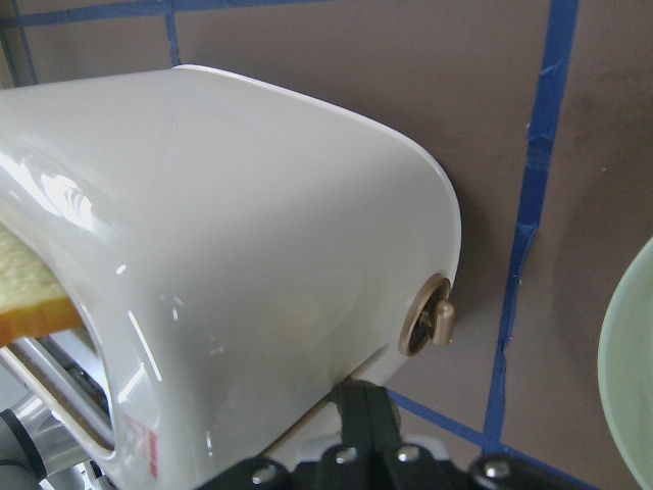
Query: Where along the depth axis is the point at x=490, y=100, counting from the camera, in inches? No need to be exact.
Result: 8in.
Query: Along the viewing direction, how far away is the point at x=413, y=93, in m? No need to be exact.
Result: 0.23m.
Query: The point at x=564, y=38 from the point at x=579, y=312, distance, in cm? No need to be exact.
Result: 12cm.
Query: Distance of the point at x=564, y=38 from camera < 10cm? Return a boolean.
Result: False
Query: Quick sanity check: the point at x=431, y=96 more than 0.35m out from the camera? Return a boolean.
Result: False
